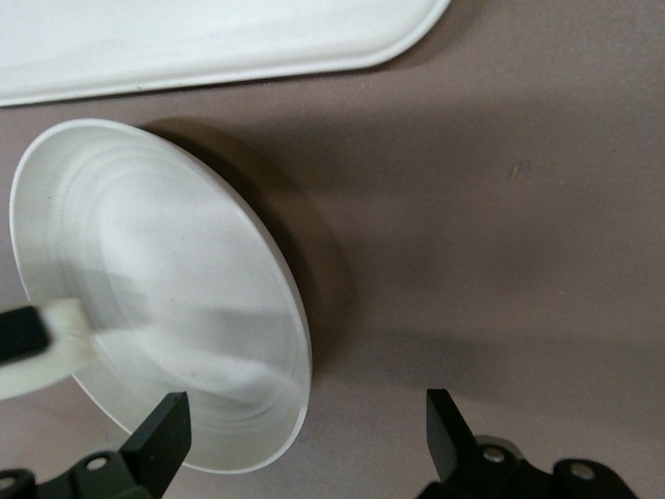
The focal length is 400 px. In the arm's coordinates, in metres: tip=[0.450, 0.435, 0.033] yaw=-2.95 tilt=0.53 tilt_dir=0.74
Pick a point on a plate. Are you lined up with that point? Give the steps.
Plate: at (128, 228)
Spot straight below the gripper: (343, 352)
Error right in the image: about -0.130 m
Error up in the image: about 0.046 m
Image right, in the arm's axes = (cos(yaw), sin(yaw)) = (cos(-2.95), sin(-2.95)) = (-0.982, -0.190)
Image up, in the arm's axes = (-sin(yaw), cos(yaw)) = (0.190, -0.982)
Move = error right * image right + error up * image up = -0.130 * (-0.982, -0.190) + 0.046 * (0.190, -0.982) = (0.136, -0.020) m
Target = tip + move = (0.450, 0.435) + (0.136, -0.020) = (0.586, 0.415) m
Distance to move = sqrt(0.136^2 + (-0.020)^2) = 0.137 m
Lined up (within 0.02 m)? 0.137 >= 0.02, so no
